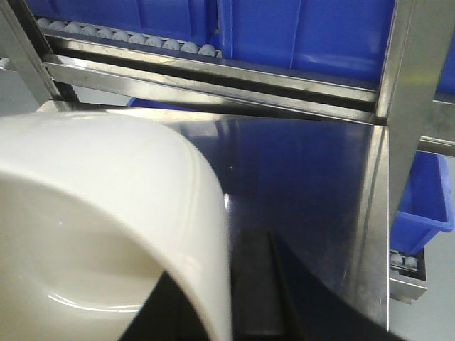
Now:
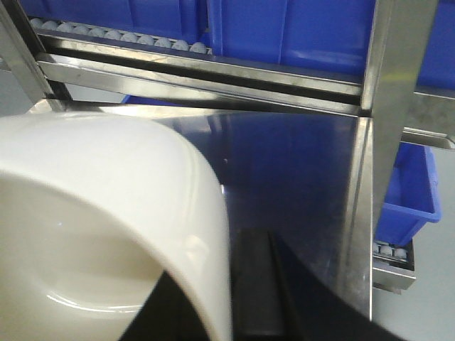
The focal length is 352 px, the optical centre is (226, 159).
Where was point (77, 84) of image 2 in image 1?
[85, 86]
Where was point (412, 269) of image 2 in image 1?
[423, 279]
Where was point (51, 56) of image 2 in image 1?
[58, 57]
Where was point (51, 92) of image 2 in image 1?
[58, 94]
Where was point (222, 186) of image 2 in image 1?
[228, 195]
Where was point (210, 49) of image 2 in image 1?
[219, 51]
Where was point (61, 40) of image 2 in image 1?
[68, 41]
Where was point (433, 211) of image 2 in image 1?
[446, 220]
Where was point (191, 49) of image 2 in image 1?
[200, 51]
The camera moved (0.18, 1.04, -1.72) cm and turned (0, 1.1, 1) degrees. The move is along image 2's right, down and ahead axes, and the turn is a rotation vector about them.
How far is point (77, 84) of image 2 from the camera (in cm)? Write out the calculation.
Same point in image 1: (85, 86)
Lens distortion: small
With the camera's turn undone = (85, 86) rotated by (0, -1.1, -1) degrees = (76, 88)
Disparity in y = 88 - 84 = 4 px, too small to triangulate
Depth by eye ~ 64.7 cm
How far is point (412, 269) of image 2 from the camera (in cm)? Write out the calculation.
Same point in image 1: (423, 279)
Lens distortion: small
With the camera's turn undone = (423, 279) rotated by (0, -1.1, -1) degrees = (416, 274)
Disparity in y = 274 - 269 = 5 px, too small to triangulate
Depth by eye ~ 104.2 cm
